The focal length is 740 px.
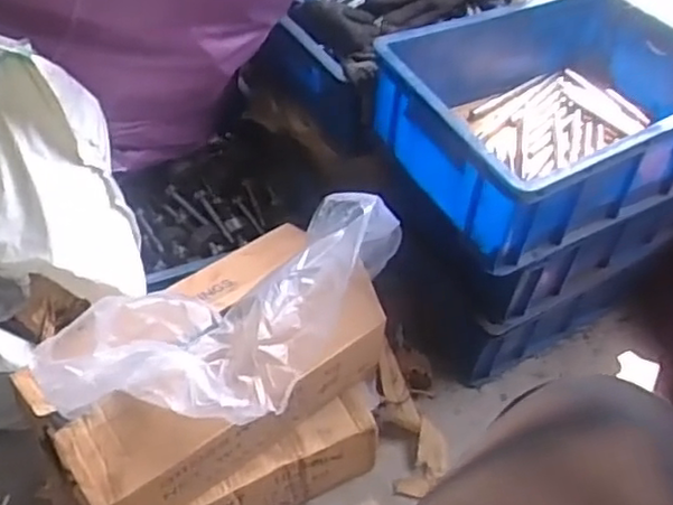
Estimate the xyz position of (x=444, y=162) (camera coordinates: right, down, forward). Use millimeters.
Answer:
(124, -103, 855)

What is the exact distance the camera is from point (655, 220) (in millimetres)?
1031

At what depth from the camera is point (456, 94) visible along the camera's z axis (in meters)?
1.023

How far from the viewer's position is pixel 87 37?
87.7 centimetres

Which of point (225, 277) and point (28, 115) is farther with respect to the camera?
point (225, 277)

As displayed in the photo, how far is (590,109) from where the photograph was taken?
41.71 inches

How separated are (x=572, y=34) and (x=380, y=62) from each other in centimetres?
34.9

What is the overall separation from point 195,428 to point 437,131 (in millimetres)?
413

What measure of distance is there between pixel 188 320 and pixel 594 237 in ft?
1.770

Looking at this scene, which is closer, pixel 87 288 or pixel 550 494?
pixel 550 494

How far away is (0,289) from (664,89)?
879 mm

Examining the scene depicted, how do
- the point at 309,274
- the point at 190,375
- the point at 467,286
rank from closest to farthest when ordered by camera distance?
the point at 190,375
the point at 309,274
the point at 467,286

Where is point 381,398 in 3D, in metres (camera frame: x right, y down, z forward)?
(0.058, 0.186, 0.952)

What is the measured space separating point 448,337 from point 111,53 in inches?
22.50

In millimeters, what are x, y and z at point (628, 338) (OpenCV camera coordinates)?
(453, 134, 1143)

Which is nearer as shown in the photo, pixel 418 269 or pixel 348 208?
pixel 348 208

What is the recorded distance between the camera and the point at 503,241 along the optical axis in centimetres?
81.8

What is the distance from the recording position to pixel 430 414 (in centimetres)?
103.3

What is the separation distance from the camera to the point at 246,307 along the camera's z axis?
74.5 centimetres

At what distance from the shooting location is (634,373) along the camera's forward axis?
1.116 meters

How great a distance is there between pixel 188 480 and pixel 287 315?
8.45 inches

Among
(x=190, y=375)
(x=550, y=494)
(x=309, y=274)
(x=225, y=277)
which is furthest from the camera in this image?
(x=225, y=277)

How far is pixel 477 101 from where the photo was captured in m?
1.051
